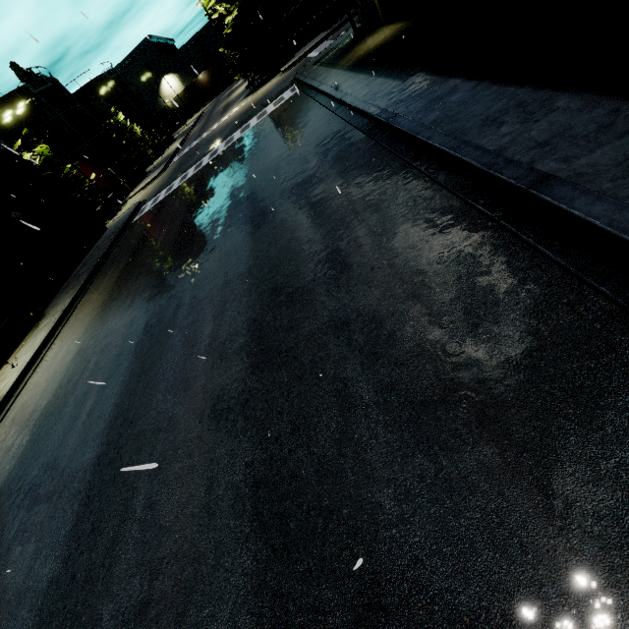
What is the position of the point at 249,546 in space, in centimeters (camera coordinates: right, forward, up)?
(-69, 332, -245)

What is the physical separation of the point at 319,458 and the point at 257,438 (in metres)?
1.05

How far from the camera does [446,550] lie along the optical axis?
96.6 inches

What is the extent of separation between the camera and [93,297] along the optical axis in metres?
14.5

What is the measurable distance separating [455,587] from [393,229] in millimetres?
4634

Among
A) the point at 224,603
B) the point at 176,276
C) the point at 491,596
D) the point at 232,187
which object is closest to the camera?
the point at 491,596

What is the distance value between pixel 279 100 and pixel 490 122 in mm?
19565

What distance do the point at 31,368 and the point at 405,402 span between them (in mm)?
15099

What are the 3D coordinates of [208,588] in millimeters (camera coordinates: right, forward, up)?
(-1102, 3279, -2854)

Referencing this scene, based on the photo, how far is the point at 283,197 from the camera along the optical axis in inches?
363

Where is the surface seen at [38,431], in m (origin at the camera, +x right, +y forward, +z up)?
(-7.23, 8.25, -3.08)

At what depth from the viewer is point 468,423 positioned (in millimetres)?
2926

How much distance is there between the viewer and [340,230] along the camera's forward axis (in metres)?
6.31

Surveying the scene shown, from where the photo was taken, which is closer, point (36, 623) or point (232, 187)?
point (36, 623)

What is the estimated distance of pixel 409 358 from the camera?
12.1 feet

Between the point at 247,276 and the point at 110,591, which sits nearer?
the point at 110,591

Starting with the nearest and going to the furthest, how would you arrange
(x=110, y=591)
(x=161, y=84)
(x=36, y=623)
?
1. (x=110, y=591)
2. (x=36, y=623)
3. (x=161, y=84)

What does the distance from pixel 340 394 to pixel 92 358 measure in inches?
354

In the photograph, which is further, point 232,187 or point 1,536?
point 232,187

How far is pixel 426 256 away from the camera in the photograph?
4.57 m

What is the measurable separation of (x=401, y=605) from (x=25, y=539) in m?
6.88

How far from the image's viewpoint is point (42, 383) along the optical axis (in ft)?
34.8

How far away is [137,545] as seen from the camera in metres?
4.14
